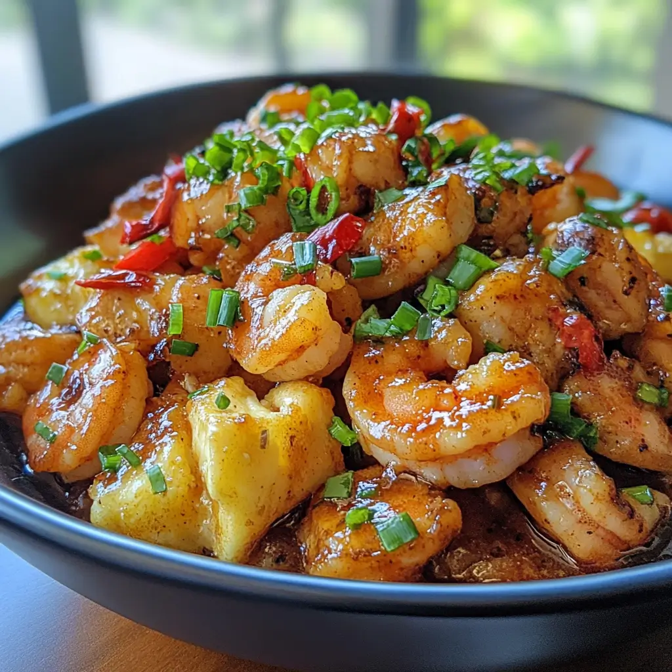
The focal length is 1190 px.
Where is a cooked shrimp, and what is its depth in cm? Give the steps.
Position in the image: (445, 411)
Edges: (344, 382), (540, 441)
Size in the image = sqrt((540 - 344)^2 + (441 - 382)^2) = 205 px
Real size ≈ 5.0 cm
Distance from the camera = focal length * real size / size in the image = 1190 * 5.0 / 205 = 29.0 cm
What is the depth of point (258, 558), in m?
0.298
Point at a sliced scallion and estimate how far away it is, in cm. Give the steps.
Position in the image: (331, 203)
Edges: (319, 225), (329, 176)
Size in the image = sqrt((329 - 319)^2 + (225 - 176)^2) = 50 px
Real size ≈ 1.4 cm
Distance from the camera = focal length * real size / size in the image = 1190 * 1.4 / 50 = 33.3 cm
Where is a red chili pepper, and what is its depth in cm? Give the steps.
Position in the image: (159, 210)
Edges: (133, 242), (184, 165)
Size in the image = sqrt((184 - 133)^2 + (242 - 165)^2) = 92 px
Real size ≈ 2.8 cm
Distance from the camera = focal length * real size / size in the image = 1190 * 2.8 / 92 = 36.2 cm
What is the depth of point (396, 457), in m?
0.295
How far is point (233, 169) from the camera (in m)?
0.345
